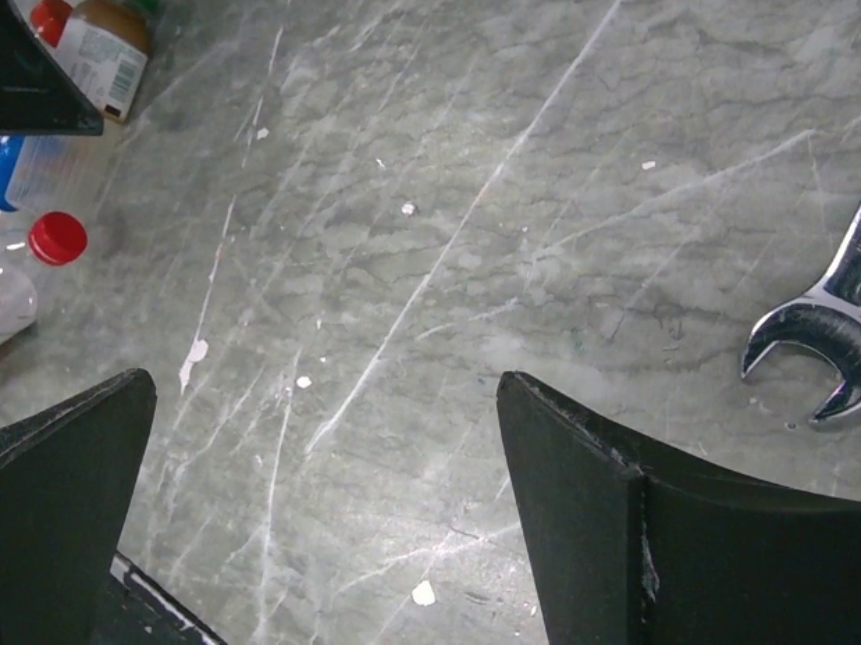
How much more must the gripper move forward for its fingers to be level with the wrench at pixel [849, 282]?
1.4 inches
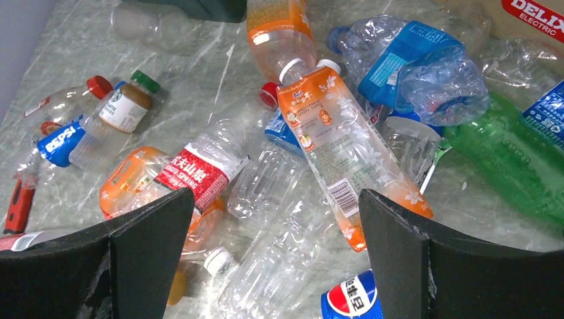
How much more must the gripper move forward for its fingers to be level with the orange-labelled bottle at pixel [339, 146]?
3.8 inches
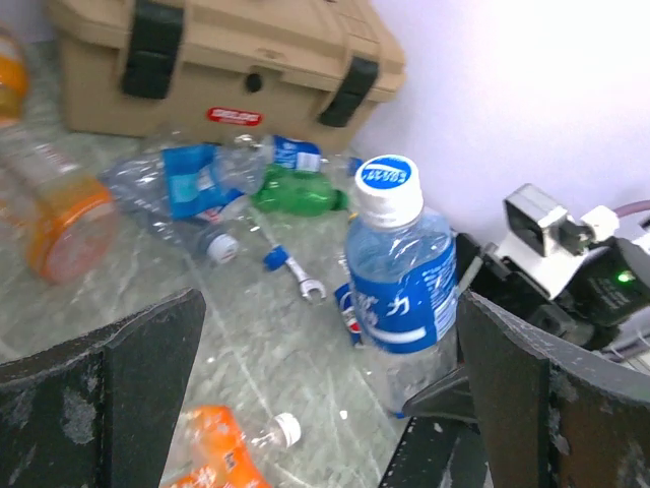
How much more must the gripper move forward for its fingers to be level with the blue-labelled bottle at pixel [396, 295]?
1.7 inches
